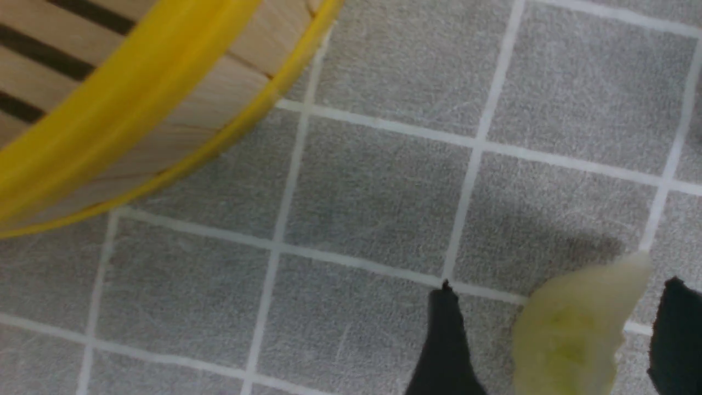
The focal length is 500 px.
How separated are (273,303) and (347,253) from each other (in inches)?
1.01

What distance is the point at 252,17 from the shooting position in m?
0.083

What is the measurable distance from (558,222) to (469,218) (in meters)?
0.023

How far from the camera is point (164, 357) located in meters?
0.145

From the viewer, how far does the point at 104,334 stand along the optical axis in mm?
146

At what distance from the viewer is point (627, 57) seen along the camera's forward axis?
5.06 inches

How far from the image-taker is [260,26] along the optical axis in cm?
9.0

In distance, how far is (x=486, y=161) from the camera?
0.133 metres

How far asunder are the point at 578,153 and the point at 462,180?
0.031 meters

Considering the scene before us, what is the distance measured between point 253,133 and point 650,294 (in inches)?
4.52

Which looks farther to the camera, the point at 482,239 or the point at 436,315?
the point at 482,239

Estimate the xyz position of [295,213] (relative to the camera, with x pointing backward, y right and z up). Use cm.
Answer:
(-13.9, -1.8, -0.2)

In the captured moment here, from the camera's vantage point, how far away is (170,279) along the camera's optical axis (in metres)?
0.143

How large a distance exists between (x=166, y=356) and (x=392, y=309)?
0.067m

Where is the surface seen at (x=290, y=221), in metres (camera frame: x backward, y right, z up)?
(-0.139, -0.020, -0.004)

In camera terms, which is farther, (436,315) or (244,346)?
(244,346)

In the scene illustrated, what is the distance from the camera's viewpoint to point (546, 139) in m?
0.132

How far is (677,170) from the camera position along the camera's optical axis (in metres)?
0.129

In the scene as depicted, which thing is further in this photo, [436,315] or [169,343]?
[169,343]

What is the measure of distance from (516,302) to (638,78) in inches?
2.60

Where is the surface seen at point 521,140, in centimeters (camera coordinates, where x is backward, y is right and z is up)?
(-13.2, 4.2, 1.8)
